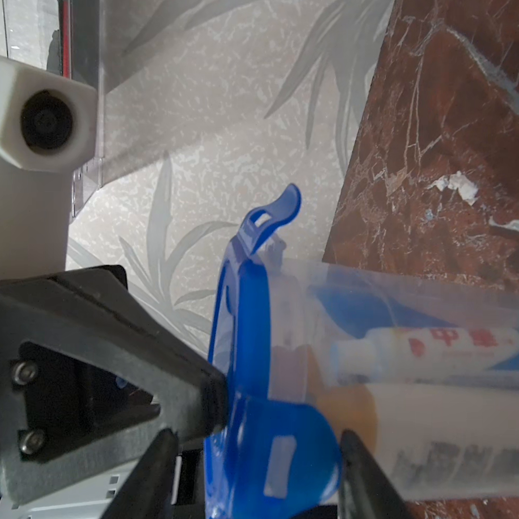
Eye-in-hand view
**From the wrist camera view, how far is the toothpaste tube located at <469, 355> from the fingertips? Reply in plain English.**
Estimated at 7.5 centimeters.

